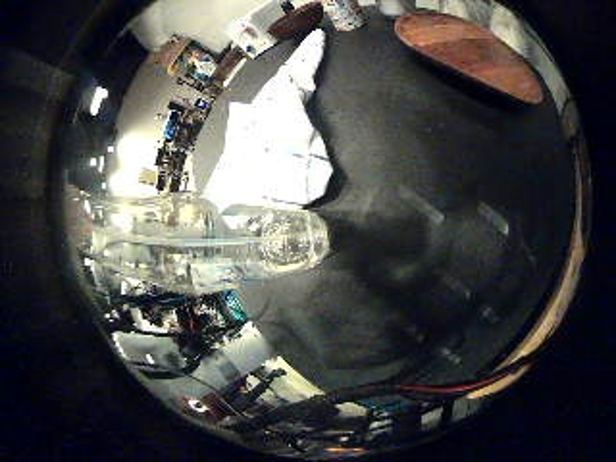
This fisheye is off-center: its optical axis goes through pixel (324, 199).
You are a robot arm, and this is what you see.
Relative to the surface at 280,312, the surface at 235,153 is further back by 0.046 m.
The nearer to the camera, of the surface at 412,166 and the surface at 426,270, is the surface at 426,270.
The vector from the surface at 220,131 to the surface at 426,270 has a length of 0.564 m.
